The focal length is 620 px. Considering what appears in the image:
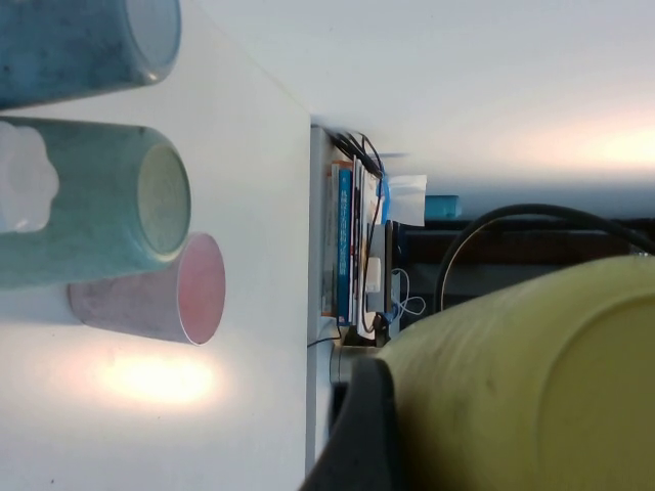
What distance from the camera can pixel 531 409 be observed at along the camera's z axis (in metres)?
0.082

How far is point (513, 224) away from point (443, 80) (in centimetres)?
132.8

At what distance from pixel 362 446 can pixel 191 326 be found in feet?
0.910

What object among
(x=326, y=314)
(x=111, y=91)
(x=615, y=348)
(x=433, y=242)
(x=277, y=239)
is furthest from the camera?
(x=433, y=242)

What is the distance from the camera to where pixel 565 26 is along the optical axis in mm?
534

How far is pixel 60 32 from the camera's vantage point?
0.202 metres

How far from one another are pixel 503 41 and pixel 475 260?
4.676ft

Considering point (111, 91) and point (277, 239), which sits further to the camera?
point (277, 239)

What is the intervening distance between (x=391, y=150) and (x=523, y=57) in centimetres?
41.9

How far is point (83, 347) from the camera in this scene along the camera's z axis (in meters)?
0.363

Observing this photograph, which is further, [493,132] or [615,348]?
[493,132]

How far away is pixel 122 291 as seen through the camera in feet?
1.102

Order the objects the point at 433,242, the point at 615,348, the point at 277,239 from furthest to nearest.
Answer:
the point at 433,242 > the point at 277,239 > the point at 615,348

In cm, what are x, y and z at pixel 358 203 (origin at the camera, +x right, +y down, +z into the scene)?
(4.9, -7.8, 86.7)

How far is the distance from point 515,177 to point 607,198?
0.360m

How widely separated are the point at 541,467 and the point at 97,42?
187mm

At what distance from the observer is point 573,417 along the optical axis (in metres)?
0.081

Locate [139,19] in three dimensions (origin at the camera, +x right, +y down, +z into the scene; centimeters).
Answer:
(-6.2, -8.0, 21.0)

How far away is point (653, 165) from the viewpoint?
105.9 centimetres

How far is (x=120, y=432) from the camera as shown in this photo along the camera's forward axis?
0.400m

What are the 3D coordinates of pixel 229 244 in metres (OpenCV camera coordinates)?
(-0.087, -0.013, 0.573)

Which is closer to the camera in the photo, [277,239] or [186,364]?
[186,364]

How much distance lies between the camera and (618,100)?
72.4cm
